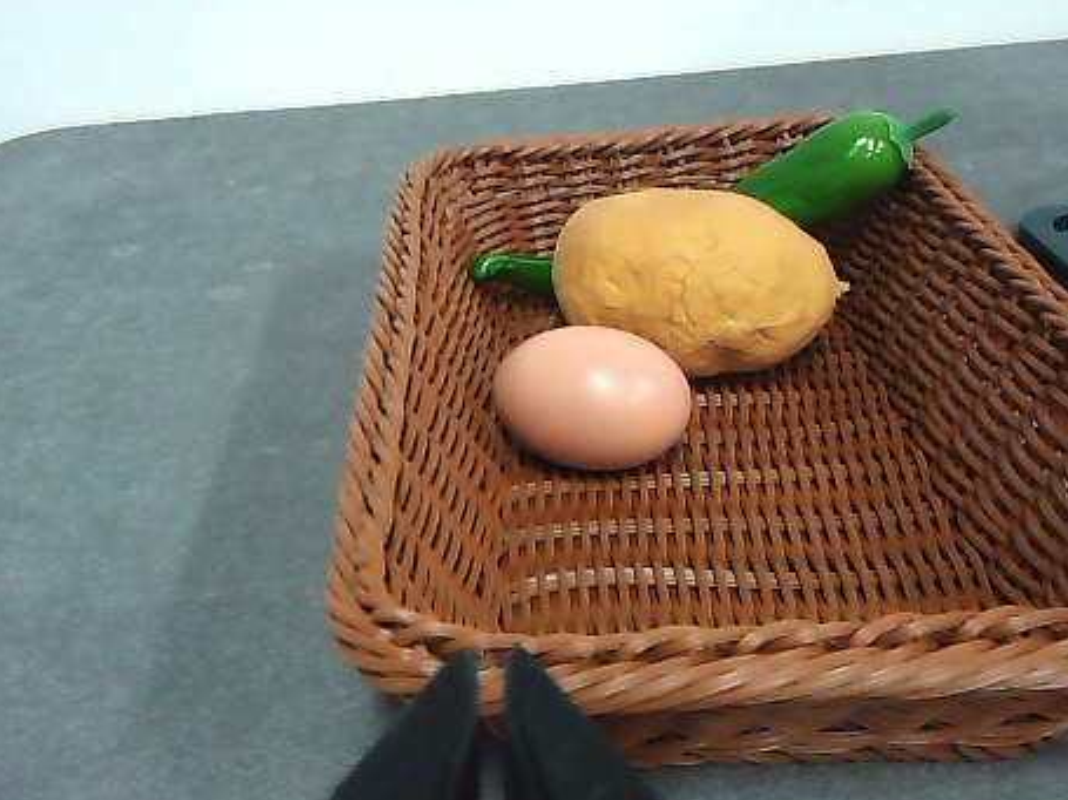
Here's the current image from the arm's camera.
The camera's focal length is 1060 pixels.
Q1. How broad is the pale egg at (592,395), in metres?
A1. about 0.059 metres

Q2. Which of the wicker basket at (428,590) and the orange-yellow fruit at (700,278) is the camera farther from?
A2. the orange-yellow fruit

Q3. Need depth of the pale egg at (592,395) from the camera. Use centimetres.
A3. about 30.9 centimetres

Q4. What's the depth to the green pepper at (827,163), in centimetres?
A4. about 38.0 centimetres

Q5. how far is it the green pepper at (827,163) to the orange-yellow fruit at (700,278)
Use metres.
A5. about 0.086 metres

